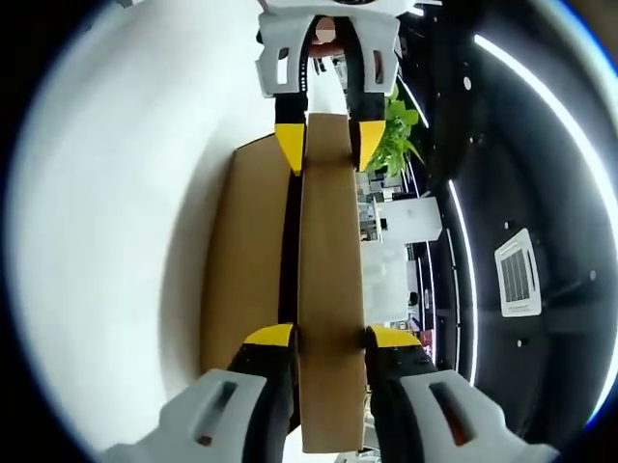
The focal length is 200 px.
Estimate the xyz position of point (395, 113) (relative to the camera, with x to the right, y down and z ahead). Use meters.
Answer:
(0.232, -0.399, 0.549)

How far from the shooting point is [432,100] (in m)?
3.444

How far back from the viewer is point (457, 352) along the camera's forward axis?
11.699 ft

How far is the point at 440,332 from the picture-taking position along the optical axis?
4.552 meters

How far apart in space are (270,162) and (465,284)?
200.12 inches

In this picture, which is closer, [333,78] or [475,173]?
[333,78]

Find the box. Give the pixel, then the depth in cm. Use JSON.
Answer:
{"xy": [247, 260], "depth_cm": 15.9}

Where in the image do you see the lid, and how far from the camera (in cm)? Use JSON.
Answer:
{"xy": [330, 252], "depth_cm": 12.7}

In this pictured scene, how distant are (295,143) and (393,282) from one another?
3.523 ft

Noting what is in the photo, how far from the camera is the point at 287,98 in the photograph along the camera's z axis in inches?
4.61

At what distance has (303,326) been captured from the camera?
0.356ft

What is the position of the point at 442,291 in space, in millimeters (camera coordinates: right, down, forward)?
(3283, 1566, 4807)

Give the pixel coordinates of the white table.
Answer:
(126, 222)

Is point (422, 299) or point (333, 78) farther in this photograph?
point (422, 299)

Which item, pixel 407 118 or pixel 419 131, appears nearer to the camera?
pixel 407 118

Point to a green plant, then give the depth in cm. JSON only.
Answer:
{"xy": [394, 136], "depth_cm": 59.9}

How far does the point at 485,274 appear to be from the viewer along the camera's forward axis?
2695 mm

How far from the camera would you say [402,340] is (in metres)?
0.084

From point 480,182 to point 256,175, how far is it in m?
3.809

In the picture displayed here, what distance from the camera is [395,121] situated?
56.8 centimetres

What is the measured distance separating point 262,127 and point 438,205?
5.741 m
